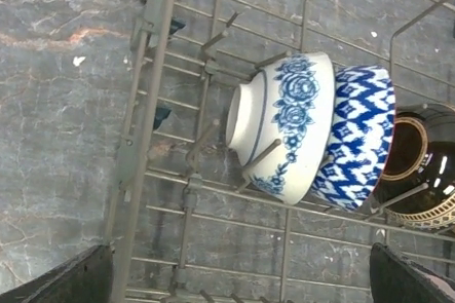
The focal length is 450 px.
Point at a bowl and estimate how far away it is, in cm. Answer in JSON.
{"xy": [361, 135], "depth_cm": 29.8}
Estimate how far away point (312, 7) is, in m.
0.47
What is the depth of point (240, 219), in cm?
39.9
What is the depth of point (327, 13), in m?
0.48
